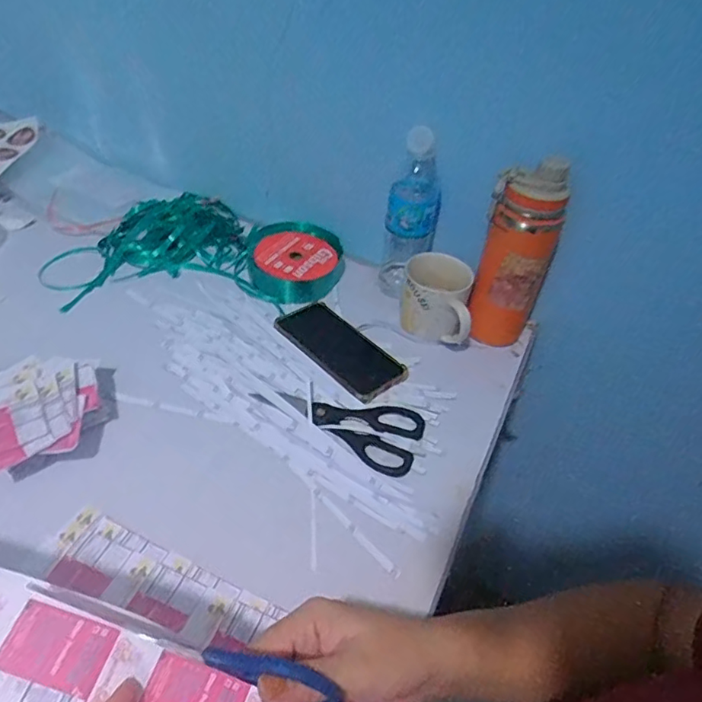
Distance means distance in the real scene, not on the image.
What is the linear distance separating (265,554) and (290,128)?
1.915 feet

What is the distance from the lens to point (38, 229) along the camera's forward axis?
2.642 feet

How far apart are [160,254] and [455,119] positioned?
44.6 cm

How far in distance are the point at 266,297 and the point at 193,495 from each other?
1.017 ft

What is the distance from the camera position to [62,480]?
519 millimetres

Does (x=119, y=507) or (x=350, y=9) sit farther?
(x=350, y=9)

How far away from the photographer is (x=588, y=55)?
37.0 centimetres

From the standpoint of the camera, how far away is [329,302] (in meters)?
0.73

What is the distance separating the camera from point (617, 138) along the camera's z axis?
1.432ft

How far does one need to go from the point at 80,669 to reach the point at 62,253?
2.136 ft

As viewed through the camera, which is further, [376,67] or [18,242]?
[18,242]

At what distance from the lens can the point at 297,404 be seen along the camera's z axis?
60.0cm

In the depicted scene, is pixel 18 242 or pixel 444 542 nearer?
pixel 444 542

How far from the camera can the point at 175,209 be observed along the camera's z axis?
0.85 meters

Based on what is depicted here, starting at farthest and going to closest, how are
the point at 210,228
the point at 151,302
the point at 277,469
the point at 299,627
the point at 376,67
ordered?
1. the point at 210,228
2. the point at 151,302
3. the point at 376,67
4. the point at 277,469
5. the point at 299,627

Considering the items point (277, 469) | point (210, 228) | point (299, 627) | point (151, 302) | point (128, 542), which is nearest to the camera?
point (299, 627)

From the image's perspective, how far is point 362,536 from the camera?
50.1 centimetres

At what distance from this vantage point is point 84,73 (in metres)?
0.90

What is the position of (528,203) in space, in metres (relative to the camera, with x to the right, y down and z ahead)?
(0.191, -0.158, 0.582)

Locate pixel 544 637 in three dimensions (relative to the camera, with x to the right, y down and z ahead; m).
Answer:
(0.125, 0.186, 0.353)

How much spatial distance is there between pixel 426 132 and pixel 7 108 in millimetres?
839

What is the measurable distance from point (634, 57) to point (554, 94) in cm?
12.1

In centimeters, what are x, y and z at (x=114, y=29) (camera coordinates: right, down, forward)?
(-35.4, -48.2, 81.3)
